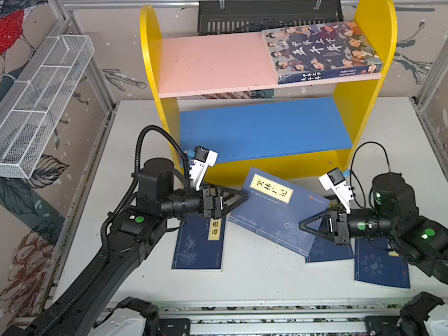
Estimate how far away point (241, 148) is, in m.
0.915
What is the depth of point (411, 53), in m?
1.108
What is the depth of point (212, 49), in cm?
78.0
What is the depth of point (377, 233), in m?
0.626
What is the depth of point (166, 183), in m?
0.619
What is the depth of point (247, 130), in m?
0.961
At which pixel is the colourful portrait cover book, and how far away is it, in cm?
(328, 50), 73.4 cm
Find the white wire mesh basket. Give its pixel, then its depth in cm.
(17, 145), 71.5 cm
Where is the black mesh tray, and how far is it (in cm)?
(236, 17), 96.2 cm
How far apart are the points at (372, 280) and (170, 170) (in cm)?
58.4
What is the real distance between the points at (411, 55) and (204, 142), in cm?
77.4
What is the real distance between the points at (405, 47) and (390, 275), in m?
0.720
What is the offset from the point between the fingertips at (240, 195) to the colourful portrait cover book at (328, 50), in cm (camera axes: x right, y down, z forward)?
19.8, -32.5, -0.2
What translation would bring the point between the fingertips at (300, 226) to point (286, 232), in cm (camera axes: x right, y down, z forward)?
-3.1, 1.1, -0.6
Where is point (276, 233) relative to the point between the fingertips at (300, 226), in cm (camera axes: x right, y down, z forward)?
-5.3, 1.5, 0.1
